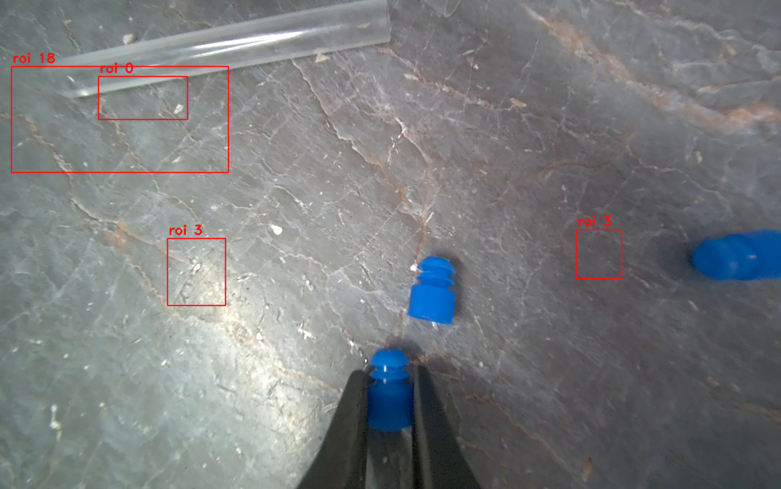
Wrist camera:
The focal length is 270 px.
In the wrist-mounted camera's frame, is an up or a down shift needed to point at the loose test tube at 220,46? Up.
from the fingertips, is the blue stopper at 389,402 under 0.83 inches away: Yes.
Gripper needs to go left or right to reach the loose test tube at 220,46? Left.
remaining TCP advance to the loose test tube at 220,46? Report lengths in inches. Around 3.5 inches.
